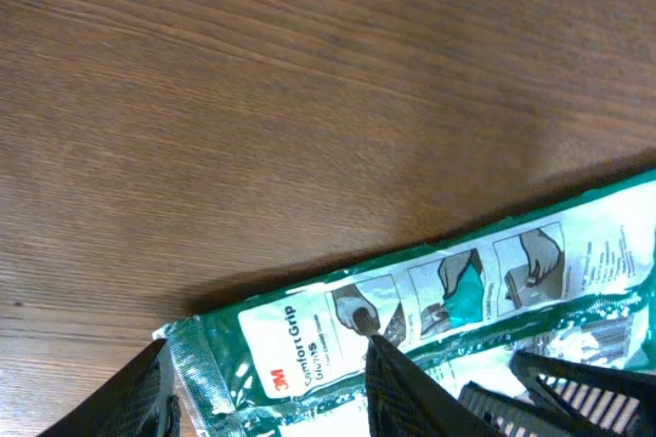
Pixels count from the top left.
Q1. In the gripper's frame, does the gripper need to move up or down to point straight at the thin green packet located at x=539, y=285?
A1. down

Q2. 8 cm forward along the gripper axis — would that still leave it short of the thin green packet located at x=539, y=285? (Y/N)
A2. Y

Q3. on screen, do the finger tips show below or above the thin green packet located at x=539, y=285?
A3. below

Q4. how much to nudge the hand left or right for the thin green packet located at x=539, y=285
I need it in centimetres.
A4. right by 15.6 cm

